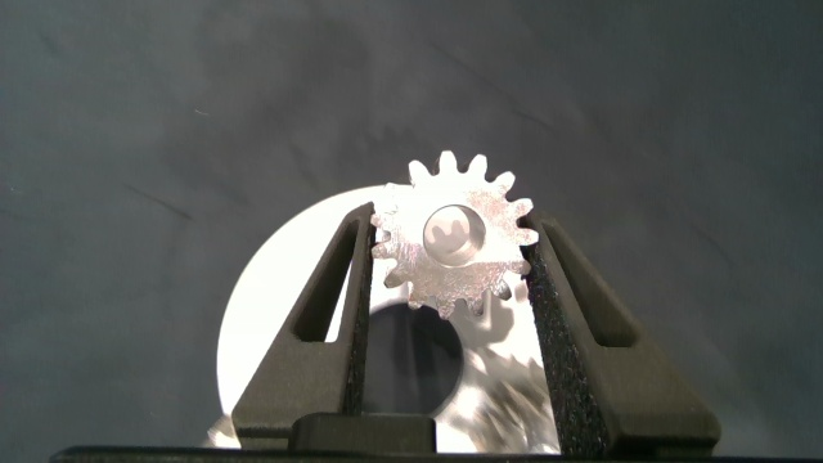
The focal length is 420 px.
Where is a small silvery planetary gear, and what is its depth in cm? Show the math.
Position in the image: (418, 210)
Opposite edges: (444, 152), (461, 303)
Apparent span = sqrt((461 - 444)^2 + (303 - 152)^2) = 152 px
Real span ≈ 3.8 cm
Distance = focal length * real span / apparent span = 420 * 3.8 / 152 = 10.5 cm
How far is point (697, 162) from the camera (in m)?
0.177
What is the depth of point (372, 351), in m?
0.166
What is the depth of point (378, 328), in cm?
16.6
